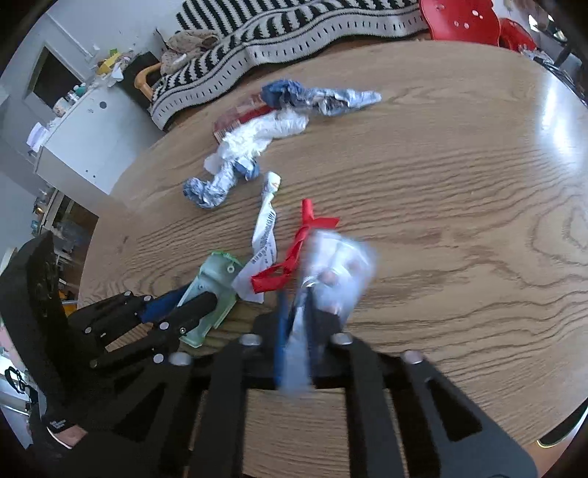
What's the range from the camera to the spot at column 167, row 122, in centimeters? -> 91.5 centimeters
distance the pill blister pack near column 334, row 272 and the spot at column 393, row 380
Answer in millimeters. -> 74 millimeters
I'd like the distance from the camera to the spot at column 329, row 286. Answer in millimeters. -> 126 millimeters
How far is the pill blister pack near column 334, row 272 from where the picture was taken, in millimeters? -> 129 millimeters
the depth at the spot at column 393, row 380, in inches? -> 2.5 inches
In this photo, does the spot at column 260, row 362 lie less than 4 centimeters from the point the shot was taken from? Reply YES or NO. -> NO
